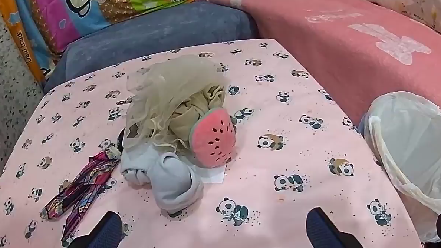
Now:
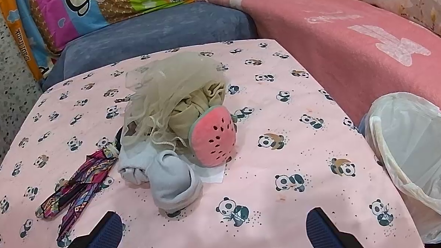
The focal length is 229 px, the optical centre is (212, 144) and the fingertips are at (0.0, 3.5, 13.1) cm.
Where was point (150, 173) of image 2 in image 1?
[152, 174]
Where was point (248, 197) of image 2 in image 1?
[247, 197]
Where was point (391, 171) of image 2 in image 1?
[389, 172]
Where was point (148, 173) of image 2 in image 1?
[149, 175]
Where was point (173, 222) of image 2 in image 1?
[174, 222]
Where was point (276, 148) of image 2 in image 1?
[275, 148]
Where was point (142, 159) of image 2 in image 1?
[144, 161]
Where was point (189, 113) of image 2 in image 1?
[189, 115]
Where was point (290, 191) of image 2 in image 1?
[289, 191]
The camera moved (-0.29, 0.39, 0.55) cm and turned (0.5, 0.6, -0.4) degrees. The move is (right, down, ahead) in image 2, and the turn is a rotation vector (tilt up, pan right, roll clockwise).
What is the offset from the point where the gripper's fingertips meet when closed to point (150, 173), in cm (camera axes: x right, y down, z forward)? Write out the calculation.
Same point in image 1: (152, 174)
Lens distortion: small
Corrected for the turn = (152, 174) rotated by (-0.5, -0.6, 0.4) degrees = (149, 176)
Shift in y = 176 - 173 = 3 px, too small to triangulate
Depth by eye: about 21.1 cm
Right of the camera: about -5.9 cm
Down from the camera: about 2.7 cm
From the fingertips = (right, down, depth) - fingertips = (-5.9, 2.7, 21.1) - (0.0, 3.5, 13.1) = (-5.9, -0.8, 8.0) cm
If I closed now, would that point be between the fingertips? no
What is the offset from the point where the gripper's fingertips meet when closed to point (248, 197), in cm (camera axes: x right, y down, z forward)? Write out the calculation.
Same point in image 1: (247, 197)
Lens distortion: small
Corrected for the turn = (247, 197) rotated by (-0.5, -0.6, 0.4) degrees = (244, 199)
Shift in x = 244 - 248 = -4 px, too small to triangulate
Depth by eye: about 24.6 cm
Right of the camera = (x - centre x) * depth / focal length = (248 - 212) * 24.6 / 229 = 3.9 cm
Down from the camera = (y - centre y) * depth / focal length = (197 - 144) * 24.6 / 229 = 5.7 cm
From the fingertips = (right, down, depth) - fingertips = (3.9, 5.7, 24.6) - (0.0, 3.5, 13.1) = (3.9, 2.2, 11.5) cm
If I closed now, would that point be between the fingertips? no
